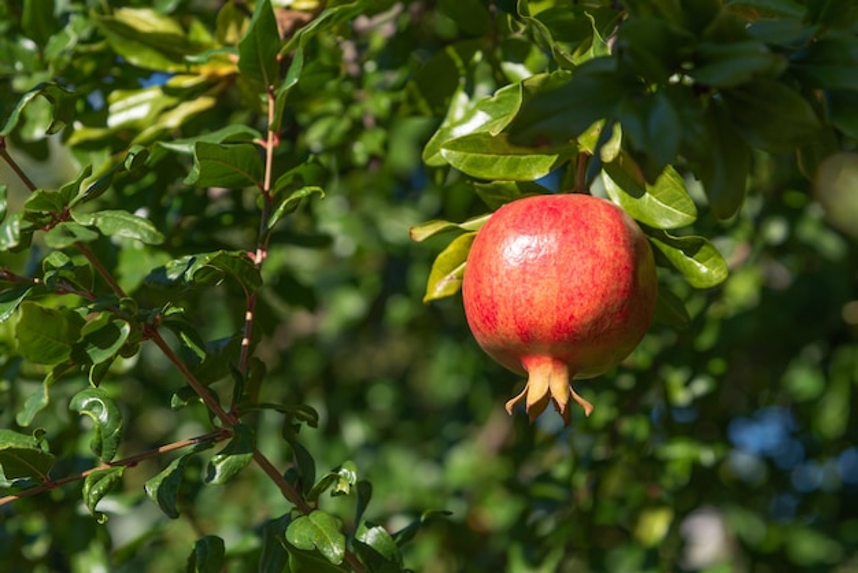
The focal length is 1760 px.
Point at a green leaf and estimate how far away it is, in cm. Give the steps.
Position in the image: (503, 158)
Opposite edges: (442, 152), (570, 158)
Apparent span = √((570 - 442)² + (158 - 152)²) = 128 px
Actual span ≈ 5.7 cm
Depth = focal length · actual span / apparent span = 1760 · 5.7 / 128 = 78.4 cm
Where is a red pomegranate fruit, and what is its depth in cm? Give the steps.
Position in the image: (558, 292)
Opposite edges: (531, 421), (577, 193)
Apparent span = √((577 - 531)² + (421 - 193)²) = 233 px
Actual span ≈ 9.7 cm
Depth = focal length · actual span / apparent span = 1760 · 9.7 / 233 = 73.3 cm
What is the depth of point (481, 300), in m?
0.74
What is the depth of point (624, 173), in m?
0.77
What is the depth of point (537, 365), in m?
0.74
